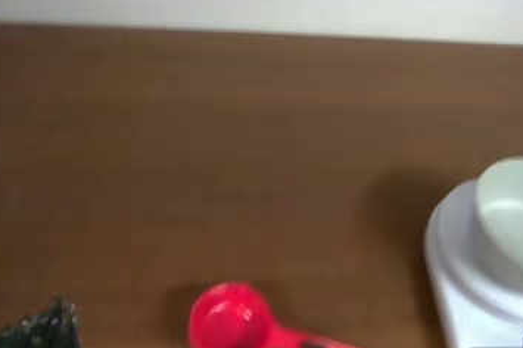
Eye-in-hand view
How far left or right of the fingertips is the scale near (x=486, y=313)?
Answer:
5.5 in to the right
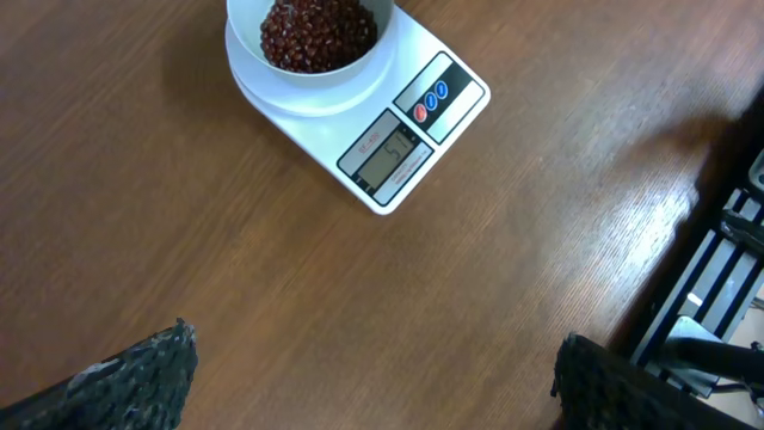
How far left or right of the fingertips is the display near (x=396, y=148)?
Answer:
0.5 in to the right
